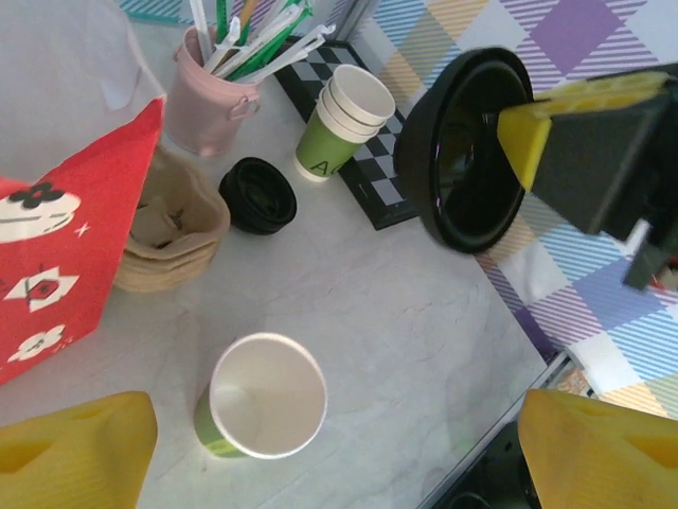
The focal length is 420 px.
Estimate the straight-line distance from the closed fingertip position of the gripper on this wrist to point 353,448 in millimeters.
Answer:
369

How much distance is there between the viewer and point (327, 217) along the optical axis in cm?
57.4

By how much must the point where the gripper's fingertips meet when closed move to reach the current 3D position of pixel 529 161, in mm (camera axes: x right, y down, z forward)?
(86, -77, 91)

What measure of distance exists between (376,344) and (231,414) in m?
0.197

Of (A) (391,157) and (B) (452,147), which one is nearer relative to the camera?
(B) (452,147)

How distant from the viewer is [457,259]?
676mm

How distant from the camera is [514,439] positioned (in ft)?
1.631

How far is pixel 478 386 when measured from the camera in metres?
0.556

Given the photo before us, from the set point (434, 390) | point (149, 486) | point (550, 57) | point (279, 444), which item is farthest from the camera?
point (550, 57)

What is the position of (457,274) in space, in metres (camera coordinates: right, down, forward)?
(0.196, 0.029, 0.657)

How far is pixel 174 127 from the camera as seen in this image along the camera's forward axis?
49.6 centimetres

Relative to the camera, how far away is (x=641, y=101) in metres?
0.154

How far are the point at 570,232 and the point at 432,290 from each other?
24.8 cm

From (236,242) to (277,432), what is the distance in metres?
0.224

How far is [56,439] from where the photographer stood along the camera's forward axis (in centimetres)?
6.9

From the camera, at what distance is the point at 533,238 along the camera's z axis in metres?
0.696

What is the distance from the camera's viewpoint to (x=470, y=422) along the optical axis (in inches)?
20.40

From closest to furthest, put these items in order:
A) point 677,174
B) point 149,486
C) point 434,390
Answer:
point 677,174 < point 149,486 < point 434,390

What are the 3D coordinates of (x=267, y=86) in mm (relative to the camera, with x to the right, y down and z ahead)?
(-104, -268, 656)

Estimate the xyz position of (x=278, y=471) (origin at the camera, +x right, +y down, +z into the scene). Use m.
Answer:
(-0.050, 0.196, 0.376)

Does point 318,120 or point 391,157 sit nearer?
point 318,120

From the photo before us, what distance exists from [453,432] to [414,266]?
0.229 meters

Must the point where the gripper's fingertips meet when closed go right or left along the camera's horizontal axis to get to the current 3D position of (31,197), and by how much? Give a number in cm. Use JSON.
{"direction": "left", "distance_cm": 13.2}

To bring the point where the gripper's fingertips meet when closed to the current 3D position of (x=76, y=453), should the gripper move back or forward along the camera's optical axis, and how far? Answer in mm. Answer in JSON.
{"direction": "back", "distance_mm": 26}

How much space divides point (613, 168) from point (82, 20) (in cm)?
25.4

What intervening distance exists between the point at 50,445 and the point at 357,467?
0.398m
